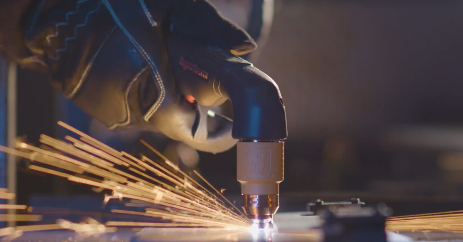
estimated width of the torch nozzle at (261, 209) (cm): 2.3
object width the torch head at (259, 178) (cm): 2.9
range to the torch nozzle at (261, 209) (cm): 45.6
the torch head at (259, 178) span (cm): 5.6
